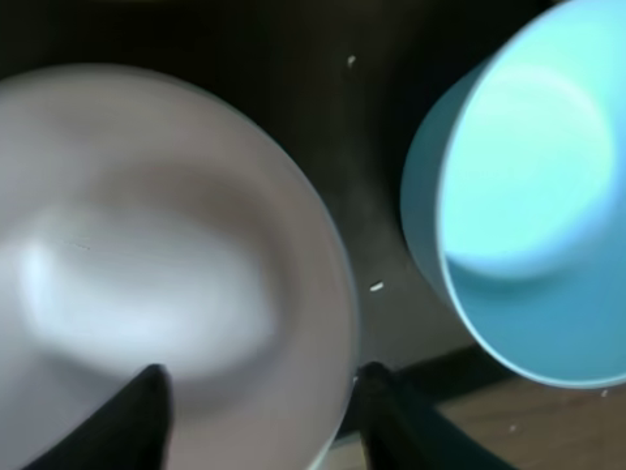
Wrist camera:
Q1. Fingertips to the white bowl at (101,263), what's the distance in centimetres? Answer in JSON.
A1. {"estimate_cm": 9.1}

